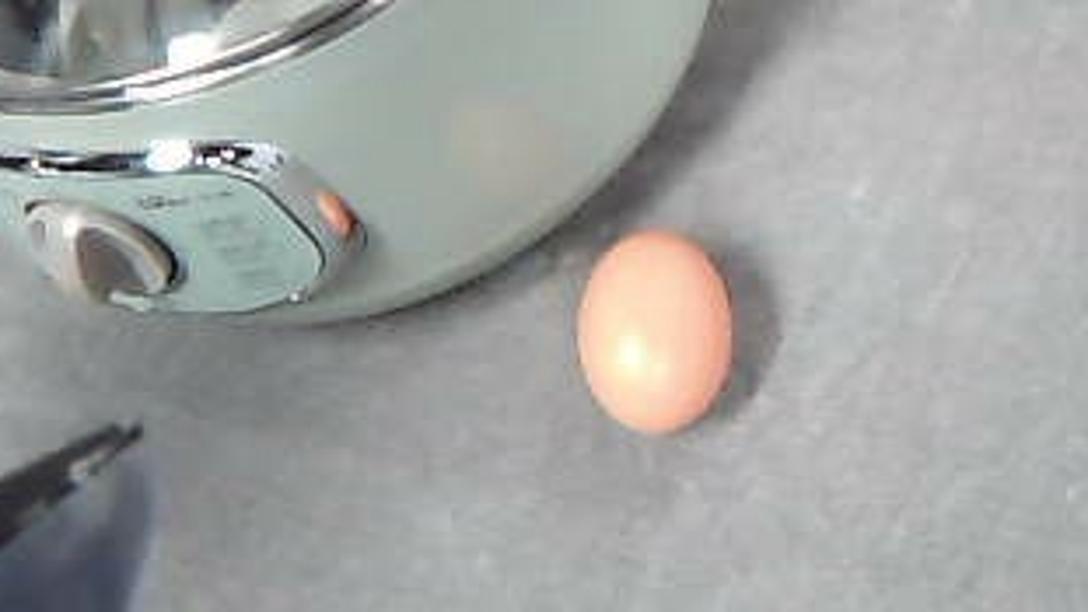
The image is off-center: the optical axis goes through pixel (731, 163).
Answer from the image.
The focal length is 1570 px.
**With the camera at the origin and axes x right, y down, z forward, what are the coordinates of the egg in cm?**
(-2.0, 4.4, 42.2)

